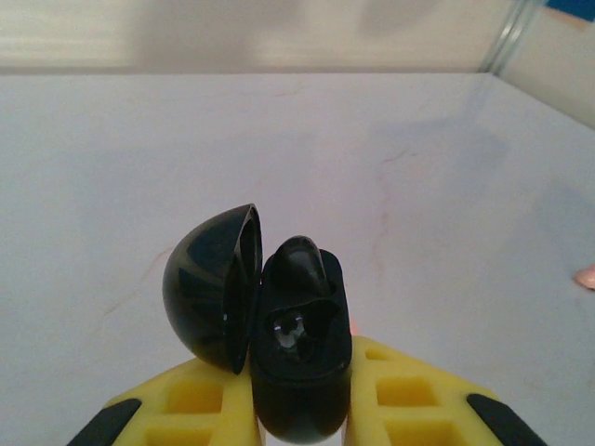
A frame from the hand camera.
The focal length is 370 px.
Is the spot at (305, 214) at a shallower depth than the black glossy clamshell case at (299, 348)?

nope

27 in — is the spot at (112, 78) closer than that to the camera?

yep

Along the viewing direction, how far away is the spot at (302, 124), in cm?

42.5 cm

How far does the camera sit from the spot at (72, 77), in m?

0.407 m

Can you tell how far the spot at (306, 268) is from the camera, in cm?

8.6 cm

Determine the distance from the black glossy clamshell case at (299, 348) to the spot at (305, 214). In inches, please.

9.3 in

